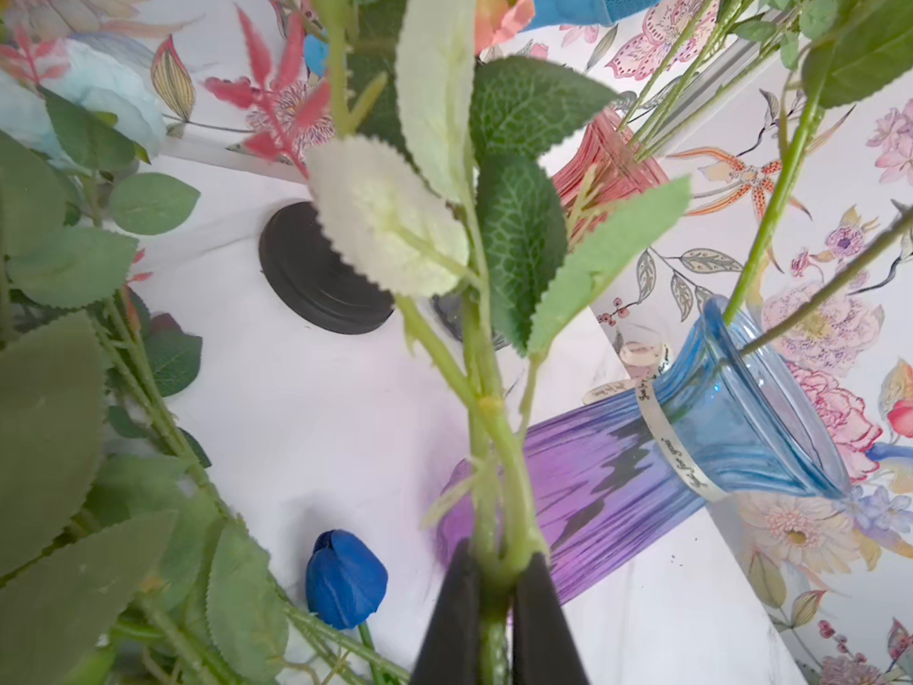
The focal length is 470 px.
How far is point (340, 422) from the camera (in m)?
0.30
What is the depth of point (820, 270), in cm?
59.7
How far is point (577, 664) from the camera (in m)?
0.06
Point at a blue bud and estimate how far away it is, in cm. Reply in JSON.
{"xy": [347, 572], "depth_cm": 22.1}
